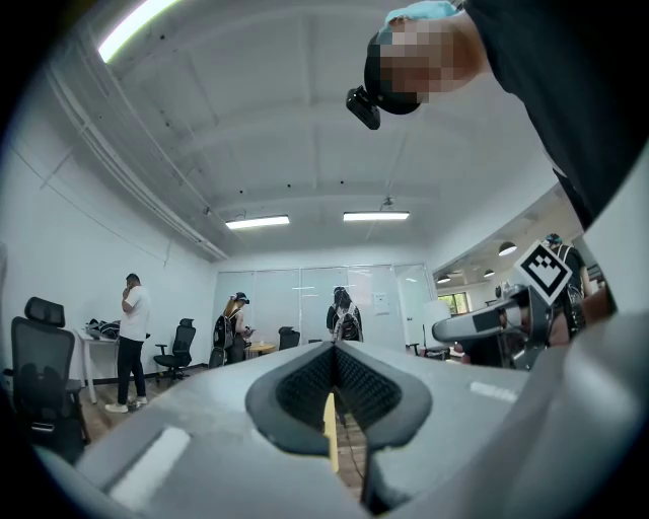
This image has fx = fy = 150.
The camera sees the spot at (244, 177) at a depth of 8 feet.
The distance of the spot at (244, 177) from the spot at (202, 147) is about 3 feet.
The range from the camera to the spot at (202, 147) is 6 feet.
In this image, the depth of the spot at (257, 293) is roughly 10 feet.
The camera is separated from the spot at (430, 147) by 6 feet.
